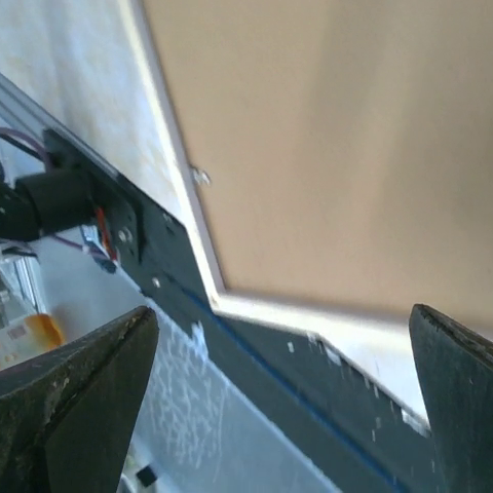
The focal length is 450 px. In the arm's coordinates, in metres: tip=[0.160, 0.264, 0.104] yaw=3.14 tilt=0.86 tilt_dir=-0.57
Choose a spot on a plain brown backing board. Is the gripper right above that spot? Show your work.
Plain brown backing board: pixel (462, 153)
Spot straight below the gripper: (421, 233)
Gap right in the image ≈ 0.014 m
Gap up in the image ≈ 0.041 m
Image right, in the arm's axes = (cos(yaw), sin(yaw)) = (cos(3.14), sin(3.14)) = (-1.000, 0.002)
Image up, in the arm's axes = (-sin(yaw), cos(yaw)) = (-0.002, -1.000)
Move = gap right × image right + gap up × image up = 0.014 × (-1.000, 0.002) + 0.041 × (-0.002, -1.000) = (-0.014, -0.041) m
Goal = tip + move = (0.160, 0.264) + (-0.014, -0.041) = (0.146, 0.223) m
Length of the move = √((-0.014)² + (-0.041)²) = 0.043 m
Lined up (within 0.02 m)? 0.043 ≥ 0.02, so no
